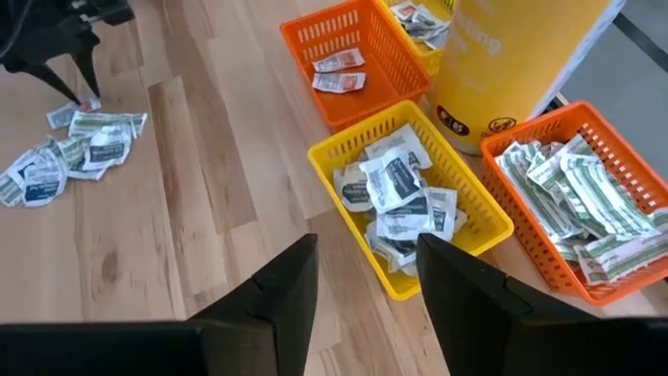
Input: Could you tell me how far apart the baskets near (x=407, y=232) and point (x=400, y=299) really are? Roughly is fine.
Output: Estimated: 2 inches.
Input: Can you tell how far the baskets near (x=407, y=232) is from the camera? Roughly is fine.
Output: Roughly 11 inches.
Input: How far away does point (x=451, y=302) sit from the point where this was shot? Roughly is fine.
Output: It's 3 inches away.
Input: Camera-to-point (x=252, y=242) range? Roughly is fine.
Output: 13 inches, roughly.
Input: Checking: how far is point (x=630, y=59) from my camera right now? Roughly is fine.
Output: Point (x=630, y=59) sits about 56 inches away.
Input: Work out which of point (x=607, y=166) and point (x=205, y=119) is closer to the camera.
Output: Point (x=607, y=166) is closest.
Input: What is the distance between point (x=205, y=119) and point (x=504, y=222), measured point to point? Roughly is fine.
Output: It's about 13 inches.
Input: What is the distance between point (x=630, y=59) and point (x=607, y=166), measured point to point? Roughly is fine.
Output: That's roughly 63 inches.
